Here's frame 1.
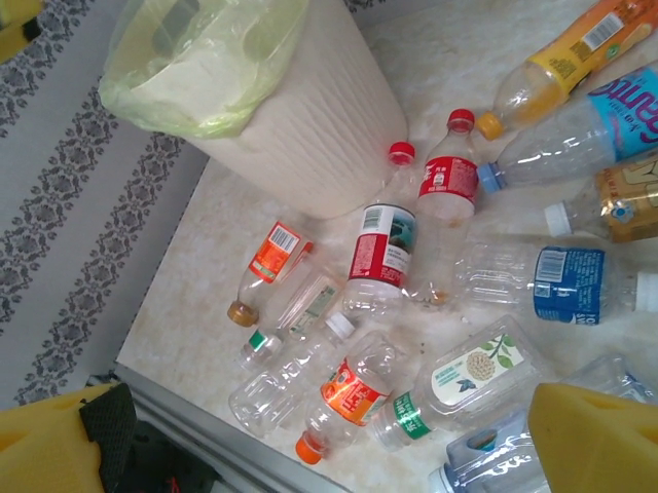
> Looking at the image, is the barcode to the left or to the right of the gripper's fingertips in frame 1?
right
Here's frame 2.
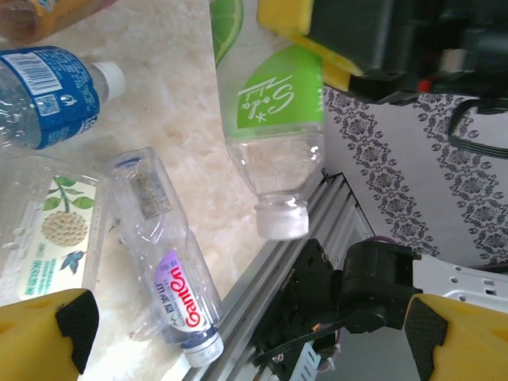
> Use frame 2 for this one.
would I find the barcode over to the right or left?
left
